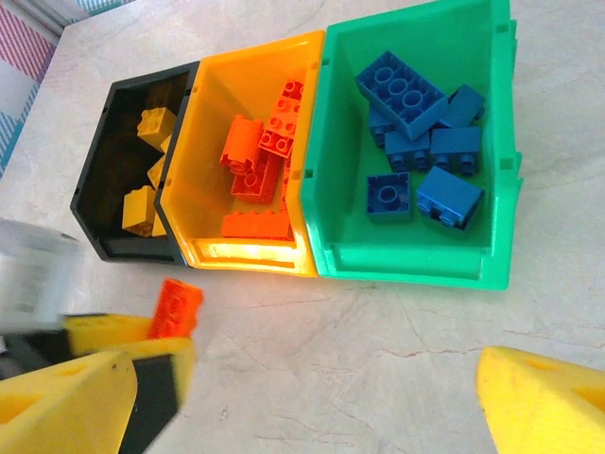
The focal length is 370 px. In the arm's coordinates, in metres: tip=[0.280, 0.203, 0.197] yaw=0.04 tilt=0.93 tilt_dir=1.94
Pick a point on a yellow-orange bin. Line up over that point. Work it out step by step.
Yellow-orange bin: at (242, 80)
Where the gripper would land: (416, 377)
Error right in the image ≈ -0.110 m
Error up in the image ≈ 0.250 m
Image right, in the arm's axes = (cos(yaw), sin(yaw)) = (cos(0.04), sin(0.04)) = (0.999, 0.040)
Image up, in the arm's axes = (-sin(yaw), cos(yaw)) = (-0.040, 0.999)
Move = error right × image right + error up × image up = -0.110 × (0.999, 0.040) + 0.250 × (-0.040, 0.999) = (-0.120, 0.245) m
Goal = tip + move = (0.280, 0.203) + (-0.120, 0.245) = (0.160, 0.448) m
Length of the move = √((-0.120)² + 0.245²) = 0.273 m
Lined up before moving (within 0.02 m)? 0.273 ≥ 0.02, so no
